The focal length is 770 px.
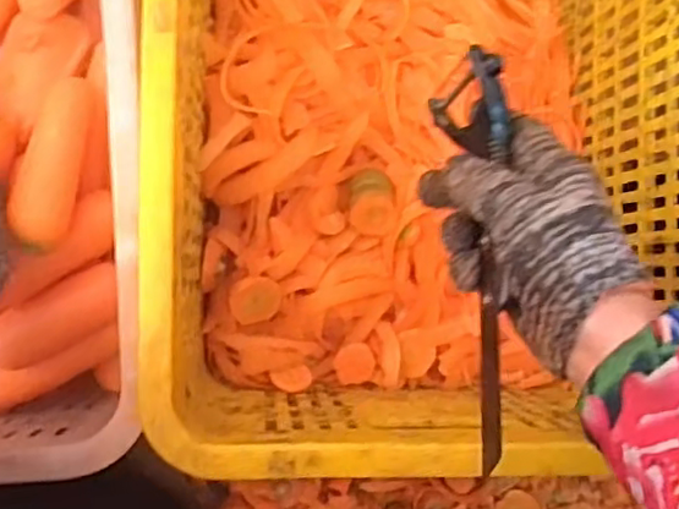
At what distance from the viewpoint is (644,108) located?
572 millimetres

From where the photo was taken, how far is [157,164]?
0.43 metres

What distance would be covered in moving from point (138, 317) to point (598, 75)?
17.50 inches

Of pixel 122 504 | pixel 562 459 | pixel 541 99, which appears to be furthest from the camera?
pixel 541 99

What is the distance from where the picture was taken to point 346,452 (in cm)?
43.2

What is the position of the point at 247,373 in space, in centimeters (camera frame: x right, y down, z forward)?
(-7.3, 9.6, 61.7)

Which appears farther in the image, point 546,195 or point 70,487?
point 70,487

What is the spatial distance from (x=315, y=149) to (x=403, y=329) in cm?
17.4

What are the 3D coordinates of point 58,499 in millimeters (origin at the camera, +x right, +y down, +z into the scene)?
(-183, 159, 500)

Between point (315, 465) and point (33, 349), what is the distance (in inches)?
7.81

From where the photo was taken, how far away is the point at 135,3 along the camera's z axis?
43.0 centimetres

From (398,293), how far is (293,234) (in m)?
0.11

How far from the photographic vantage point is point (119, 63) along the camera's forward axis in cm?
42.6

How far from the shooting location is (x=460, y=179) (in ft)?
1.20

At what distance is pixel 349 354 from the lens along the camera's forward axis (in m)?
0.64

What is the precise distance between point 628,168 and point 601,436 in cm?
33.4

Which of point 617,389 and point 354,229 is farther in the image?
point 354,229

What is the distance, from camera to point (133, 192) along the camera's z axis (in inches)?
16.79

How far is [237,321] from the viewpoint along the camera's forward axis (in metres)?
0.61

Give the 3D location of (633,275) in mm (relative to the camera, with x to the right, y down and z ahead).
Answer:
(121, 9, 318)

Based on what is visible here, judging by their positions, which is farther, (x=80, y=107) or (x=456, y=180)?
(x=80, y=107)

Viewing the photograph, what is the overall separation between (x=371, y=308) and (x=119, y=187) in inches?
10.92

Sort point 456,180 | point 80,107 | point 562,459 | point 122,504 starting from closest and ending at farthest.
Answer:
1. point 456,180
2. point 562,459
3. point 80,107
4. point 122,504
